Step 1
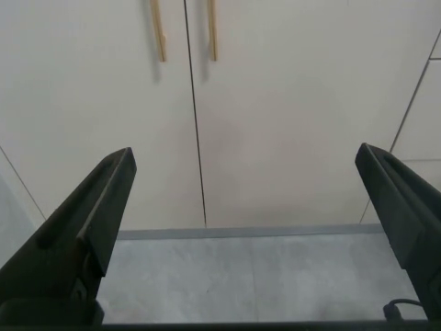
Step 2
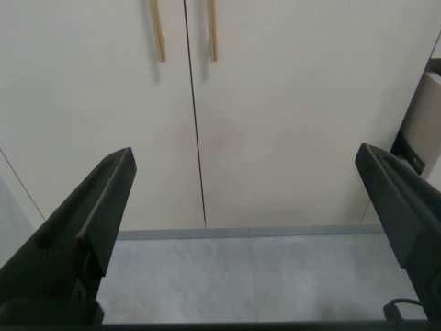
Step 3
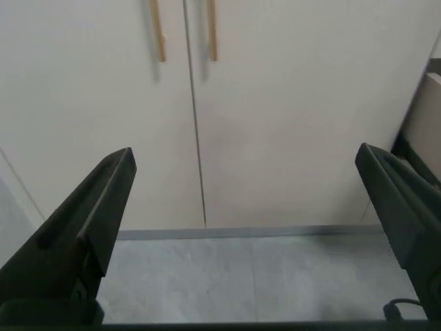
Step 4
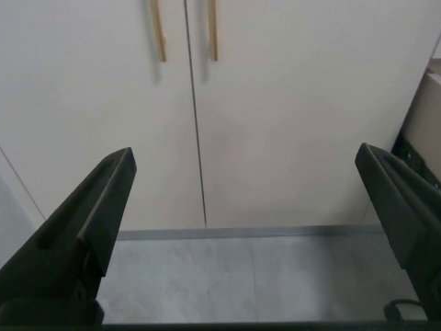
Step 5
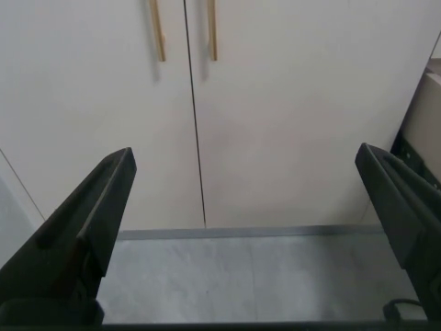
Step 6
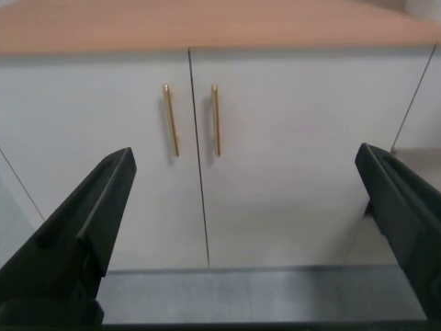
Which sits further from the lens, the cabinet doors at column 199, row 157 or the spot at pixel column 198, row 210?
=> Farther: the spot at pixel column 198, row 210
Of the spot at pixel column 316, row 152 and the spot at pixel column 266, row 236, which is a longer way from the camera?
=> It's the spot at pixel column 266, row 236.
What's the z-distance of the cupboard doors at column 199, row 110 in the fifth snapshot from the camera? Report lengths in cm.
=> 54.1 cm from the camera.
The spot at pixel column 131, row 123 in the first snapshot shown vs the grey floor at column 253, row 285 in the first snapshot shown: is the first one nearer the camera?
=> Yes
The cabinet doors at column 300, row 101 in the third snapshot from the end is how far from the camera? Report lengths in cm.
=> The depth is 53.2 cm.
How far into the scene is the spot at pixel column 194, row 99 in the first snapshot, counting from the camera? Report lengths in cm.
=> Roughly 53.0 cm from the viewpoint.
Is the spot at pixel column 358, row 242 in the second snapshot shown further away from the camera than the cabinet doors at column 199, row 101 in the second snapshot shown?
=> Yes
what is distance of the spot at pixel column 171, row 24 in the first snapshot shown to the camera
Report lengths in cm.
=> I'd estimate 44.8 cm.
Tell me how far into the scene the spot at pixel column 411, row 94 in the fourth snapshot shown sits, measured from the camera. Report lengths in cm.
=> Its depth is about 52.7 cm.
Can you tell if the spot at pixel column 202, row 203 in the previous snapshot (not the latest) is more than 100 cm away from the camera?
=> No
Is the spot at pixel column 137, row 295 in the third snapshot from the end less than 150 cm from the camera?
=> Yes
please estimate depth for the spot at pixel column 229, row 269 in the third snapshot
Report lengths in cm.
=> About 79.6 cm from the camera.
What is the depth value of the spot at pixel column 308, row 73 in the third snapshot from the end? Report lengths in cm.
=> 49.9 cm from the camera.
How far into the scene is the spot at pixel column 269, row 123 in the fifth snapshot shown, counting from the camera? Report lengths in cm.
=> It's about 56.2 cm away.
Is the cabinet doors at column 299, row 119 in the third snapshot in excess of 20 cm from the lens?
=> Yes
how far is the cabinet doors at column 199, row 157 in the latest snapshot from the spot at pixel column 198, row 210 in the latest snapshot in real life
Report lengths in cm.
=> It's about 16.0 cm.
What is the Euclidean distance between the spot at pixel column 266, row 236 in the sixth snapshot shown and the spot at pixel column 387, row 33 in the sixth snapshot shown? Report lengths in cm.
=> 52.7 cm or so.
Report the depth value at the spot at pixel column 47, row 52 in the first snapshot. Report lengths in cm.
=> Estimated at 47.4 cm.
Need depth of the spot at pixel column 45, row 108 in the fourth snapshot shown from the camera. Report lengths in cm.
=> Its depth is about 53.5 cm.
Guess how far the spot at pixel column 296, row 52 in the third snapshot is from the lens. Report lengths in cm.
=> Roughly 47.6 cm.
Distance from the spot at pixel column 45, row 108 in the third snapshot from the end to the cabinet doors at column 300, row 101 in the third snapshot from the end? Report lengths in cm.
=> About 45.7 cm apart.
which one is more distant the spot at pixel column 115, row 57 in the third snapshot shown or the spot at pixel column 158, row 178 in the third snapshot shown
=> The spot at pixel column 158, row 178 in the third snapshot shown sits farther back.
